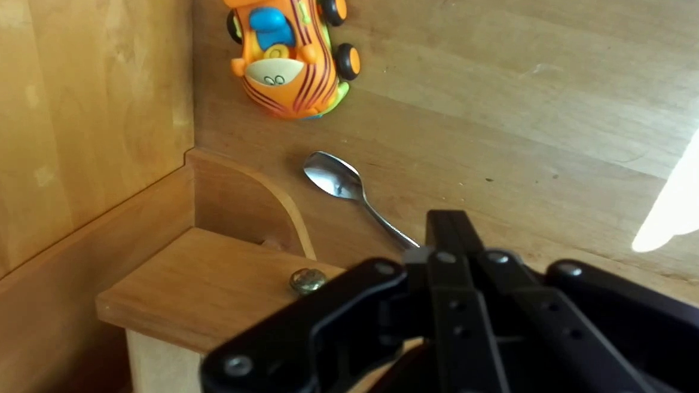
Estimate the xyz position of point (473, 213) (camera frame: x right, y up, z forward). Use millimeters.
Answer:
(115, -16, 402)

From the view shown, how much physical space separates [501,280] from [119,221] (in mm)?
359

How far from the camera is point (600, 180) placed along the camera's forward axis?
35.4 centimetres

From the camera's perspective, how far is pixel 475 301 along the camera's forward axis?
0.322 ft

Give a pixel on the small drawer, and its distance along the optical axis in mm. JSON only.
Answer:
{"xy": [215, 288], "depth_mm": 254}

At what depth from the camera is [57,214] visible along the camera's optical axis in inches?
12.93

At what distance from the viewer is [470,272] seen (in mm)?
120

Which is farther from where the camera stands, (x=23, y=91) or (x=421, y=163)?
(x=421, y=163)

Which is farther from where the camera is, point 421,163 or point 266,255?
point 421,163

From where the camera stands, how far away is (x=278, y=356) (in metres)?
0.088

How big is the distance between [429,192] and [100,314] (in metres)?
0.273

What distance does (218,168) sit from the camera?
0.451 metres

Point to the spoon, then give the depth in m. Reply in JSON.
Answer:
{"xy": [337, 177], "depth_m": 0.417}

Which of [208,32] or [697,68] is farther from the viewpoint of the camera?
[208,32]

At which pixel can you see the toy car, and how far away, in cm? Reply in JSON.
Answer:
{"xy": [290, 61], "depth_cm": 32.4}

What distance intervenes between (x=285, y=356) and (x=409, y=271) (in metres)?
0.051

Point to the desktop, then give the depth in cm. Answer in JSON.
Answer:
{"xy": [517, 114], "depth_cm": 35.1}

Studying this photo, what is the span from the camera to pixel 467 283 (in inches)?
4.39

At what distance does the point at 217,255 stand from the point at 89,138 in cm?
14.9

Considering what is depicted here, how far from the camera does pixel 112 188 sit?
0.373m

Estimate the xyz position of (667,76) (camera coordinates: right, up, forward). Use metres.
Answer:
(0.229, 0.086, 0.307)
